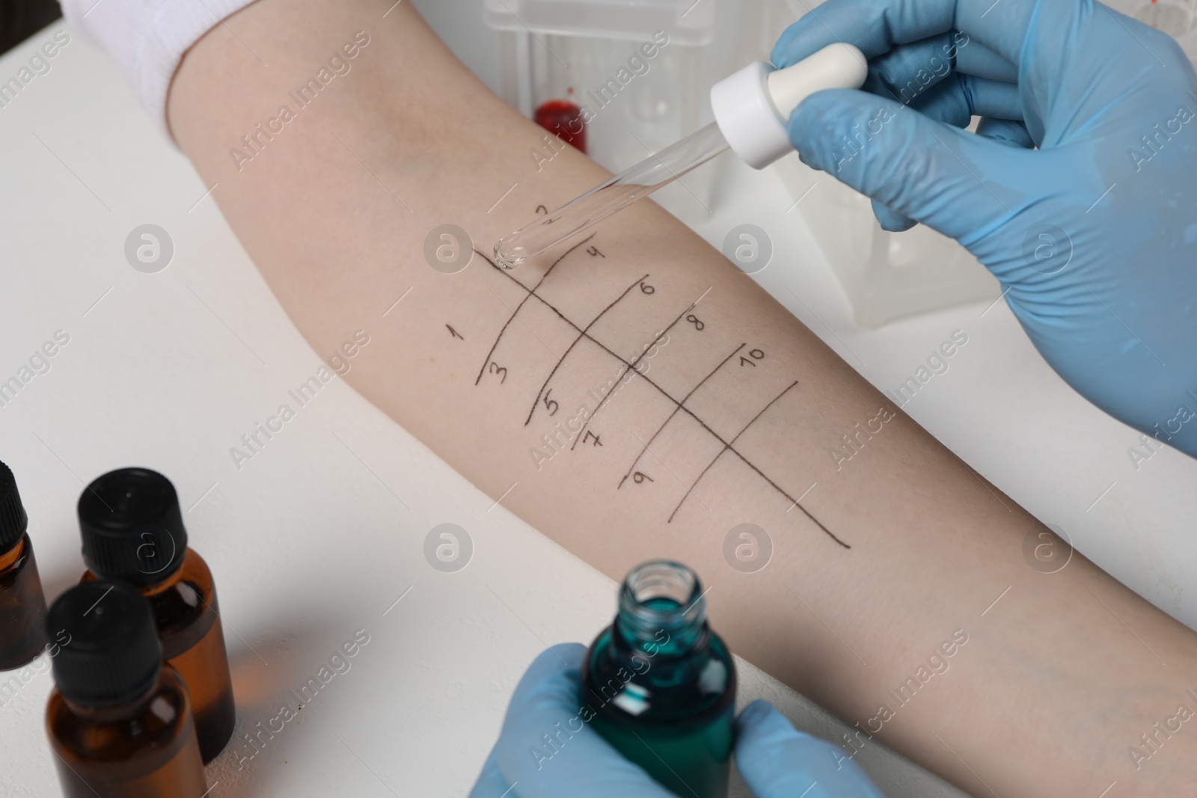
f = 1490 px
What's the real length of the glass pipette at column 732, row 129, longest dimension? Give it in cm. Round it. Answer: 10 cm
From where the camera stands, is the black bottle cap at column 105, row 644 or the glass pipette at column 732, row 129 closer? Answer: the black bottle cap
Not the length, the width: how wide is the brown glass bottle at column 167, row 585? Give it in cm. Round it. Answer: 3 cm
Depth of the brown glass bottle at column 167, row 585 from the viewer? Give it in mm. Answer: 328 mm
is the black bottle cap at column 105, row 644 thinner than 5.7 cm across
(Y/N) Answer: Y
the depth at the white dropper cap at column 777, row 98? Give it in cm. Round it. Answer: 35 cm
